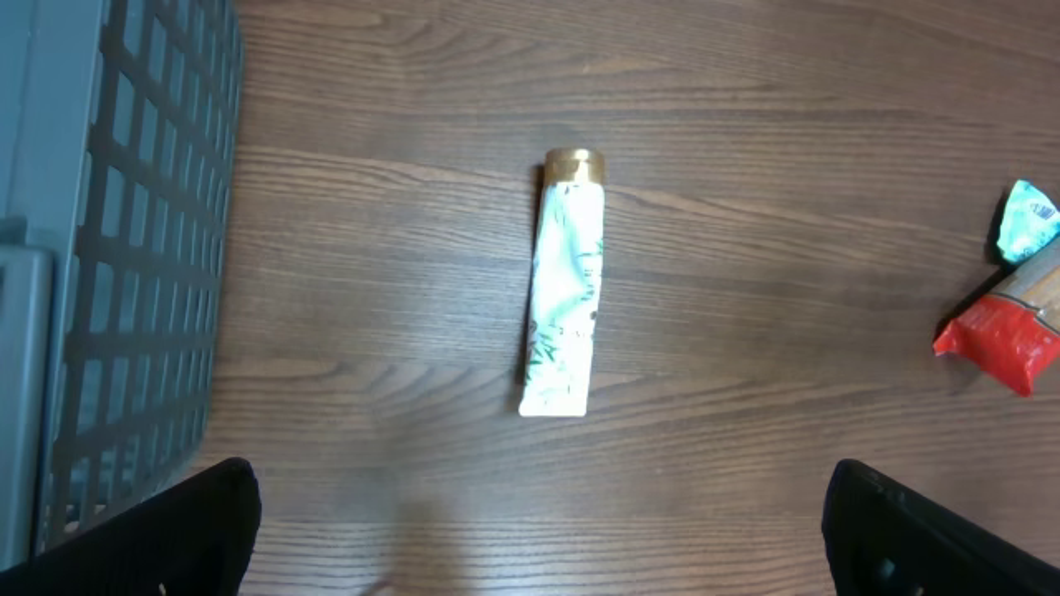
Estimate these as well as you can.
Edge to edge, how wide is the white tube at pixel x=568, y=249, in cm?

5.8 centimeters

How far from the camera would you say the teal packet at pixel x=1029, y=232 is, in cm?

54.4 centimeters

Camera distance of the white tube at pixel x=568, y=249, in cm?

41.9 centimeters

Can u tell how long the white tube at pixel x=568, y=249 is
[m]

0.208 meters

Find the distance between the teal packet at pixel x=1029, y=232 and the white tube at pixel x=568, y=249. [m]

0.497 meters

